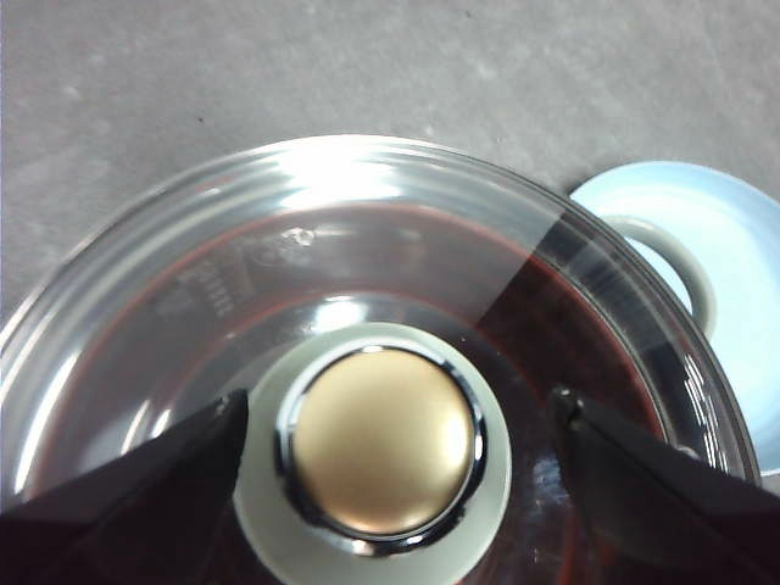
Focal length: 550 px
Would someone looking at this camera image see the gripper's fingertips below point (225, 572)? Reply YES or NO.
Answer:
NO.
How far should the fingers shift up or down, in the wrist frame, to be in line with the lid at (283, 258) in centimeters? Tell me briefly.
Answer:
About 0.7cm up.
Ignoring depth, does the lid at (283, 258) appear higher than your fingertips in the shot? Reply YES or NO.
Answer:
YES.
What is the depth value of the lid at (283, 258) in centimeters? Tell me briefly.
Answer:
Maybe 22.1cm.
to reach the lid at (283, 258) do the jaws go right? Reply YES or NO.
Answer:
NO.
